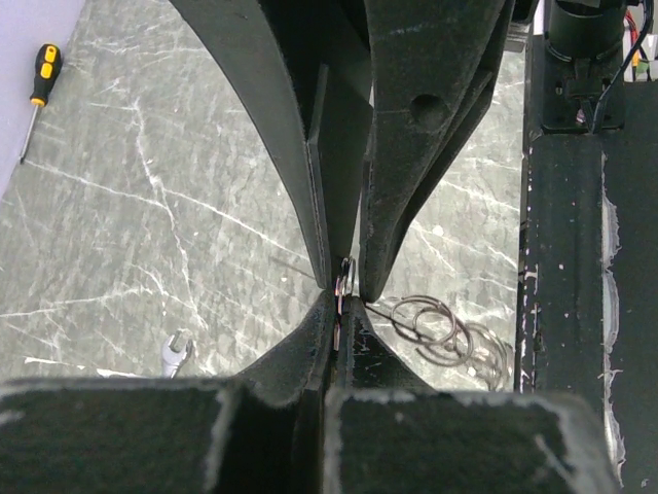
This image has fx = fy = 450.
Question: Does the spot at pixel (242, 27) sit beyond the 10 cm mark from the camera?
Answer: No

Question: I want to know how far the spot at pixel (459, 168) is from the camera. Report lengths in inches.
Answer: 16.7 in

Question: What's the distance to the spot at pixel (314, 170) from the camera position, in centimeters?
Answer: 11.0 cm

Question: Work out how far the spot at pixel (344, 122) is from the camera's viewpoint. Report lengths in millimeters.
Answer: 117 mm

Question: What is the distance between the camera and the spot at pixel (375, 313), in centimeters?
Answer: 40.7 cm

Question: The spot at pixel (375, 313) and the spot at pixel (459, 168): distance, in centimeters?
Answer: 16.2 cm

